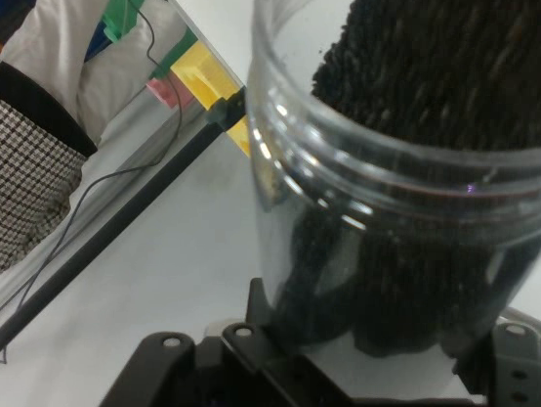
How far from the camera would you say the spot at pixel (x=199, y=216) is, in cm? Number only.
149.6
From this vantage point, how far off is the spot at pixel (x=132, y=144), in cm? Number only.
218.2
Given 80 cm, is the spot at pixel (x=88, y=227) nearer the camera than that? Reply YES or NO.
NO.
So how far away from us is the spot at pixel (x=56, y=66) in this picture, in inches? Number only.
61.6
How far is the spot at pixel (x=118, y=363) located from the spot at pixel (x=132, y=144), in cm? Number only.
109.5
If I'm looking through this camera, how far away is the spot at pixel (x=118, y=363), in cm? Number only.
126.0
